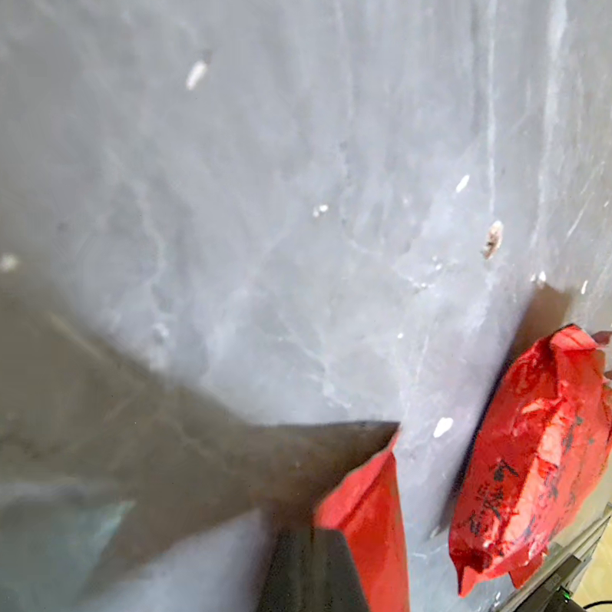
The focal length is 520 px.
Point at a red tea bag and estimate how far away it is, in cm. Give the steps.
Position in the image: (555, 419)
Edges: (459, 582), (600, 347)
Span in the image = √((600 − 459)² + (582 − 347)²) = 274 px
Actual span ≈ 9.5 cm
Distance = focal length × actual span / span in the image = 520 × 9.5 / 274 = 18.0 cm
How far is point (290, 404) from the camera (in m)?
0.104
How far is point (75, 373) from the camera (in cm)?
6.9
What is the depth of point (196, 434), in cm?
8.9
